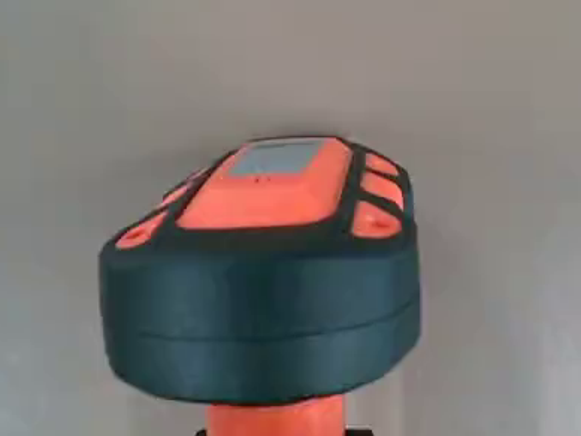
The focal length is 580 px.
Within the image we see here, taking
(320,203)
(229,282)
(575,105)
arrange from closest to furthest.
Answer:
(229,282) < (320,203) < (575,105)

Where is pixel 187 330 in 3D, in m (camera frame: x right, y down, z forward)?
(-0.019, 0.021, 0.106)

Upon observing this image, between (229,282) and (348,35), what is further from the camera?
(348,35)

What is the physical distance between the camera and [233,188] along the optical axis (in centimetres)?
13.7

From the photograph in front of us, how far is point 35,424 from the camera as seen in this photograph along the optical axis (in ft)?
0.716

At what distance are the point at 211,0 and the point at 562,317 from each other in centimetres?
16.8

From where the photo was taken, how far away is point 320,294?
105 mm

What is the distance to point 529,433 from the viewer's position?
200 mm

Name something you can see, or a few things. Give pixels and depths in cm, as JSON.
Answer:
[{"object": "black-and-orange barcode scanner", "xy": [265, 282], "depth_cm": 10.5}]

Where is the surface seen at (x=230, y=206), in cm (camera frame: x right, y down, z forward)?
(-1.3, -0.2, 12.9)

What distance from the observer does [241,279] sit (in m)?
0.105

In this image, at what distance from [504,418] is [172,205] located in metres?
0.144

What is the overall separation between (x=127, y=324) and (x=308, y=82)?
0.408 ft

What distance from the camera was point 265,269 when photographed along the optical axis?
105mm

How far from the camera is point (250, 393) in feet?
0.345

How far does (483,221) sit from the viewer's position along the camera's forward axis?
202mm

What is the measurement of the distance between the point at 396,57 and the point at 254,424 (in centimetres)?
13.9

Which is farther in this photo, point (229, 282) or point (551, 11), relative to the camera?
point (551, 11)
